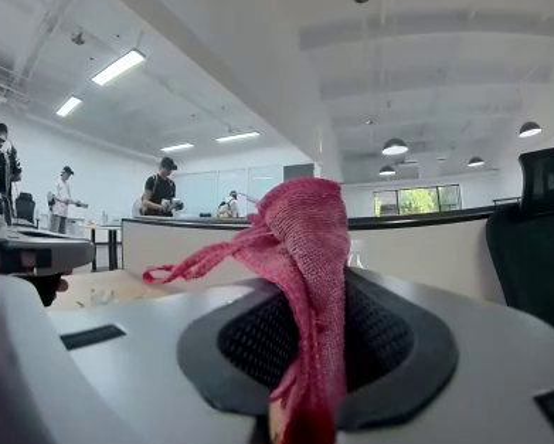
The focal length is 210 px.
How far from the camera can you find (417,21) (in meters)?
1.693

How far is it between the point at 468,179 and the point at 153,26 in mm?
6858

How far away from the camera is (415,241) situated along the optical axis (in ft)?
1.576

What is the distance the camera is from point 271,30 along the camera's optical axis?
1.832 m

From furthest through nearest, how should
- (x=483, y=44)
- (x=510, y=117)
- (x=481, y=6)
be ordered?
(x=510, y=117) → (x=483, y=44) → (x=481, y=6)

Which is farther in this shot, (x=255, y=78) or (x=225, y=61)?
(x=255, y=78)

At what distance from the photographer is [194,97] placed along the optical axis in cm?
374.7

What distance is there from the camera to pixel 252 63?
166.8 cm

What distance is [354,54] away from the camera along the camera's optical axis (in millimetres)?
2537

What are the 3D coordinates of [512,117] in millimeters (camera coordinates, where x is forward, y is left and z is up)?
(2815, -5683, 2220)

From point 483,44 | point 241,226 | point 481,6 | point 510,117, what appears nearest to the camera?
point 241,226

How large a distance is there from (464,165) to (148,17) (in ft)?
22.921

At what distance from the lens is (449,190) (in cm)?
462.9

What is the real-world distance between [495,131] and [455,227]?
255.11 inches

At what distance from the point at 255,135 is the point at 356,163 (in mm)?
2962

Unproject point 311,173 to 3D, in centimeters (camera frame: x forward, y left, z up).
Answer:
(493.7, -78.8, 112.5)

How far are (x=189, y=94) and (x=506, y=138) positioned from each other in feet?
24.918

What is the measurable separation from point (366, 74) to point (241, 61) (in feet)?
8.712

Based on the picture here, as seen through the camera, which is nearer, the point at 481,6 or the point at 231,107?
the point at 481,6

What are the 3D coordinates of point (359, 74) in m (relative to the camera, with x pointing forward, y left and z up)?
(2.959, -1.379, 2.560)

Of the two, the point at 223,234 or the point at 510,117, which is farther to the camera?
the point at 510,117

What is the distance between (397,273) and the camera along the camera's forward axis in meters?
0.503

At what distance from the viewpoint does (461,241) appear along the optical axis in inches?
16.95
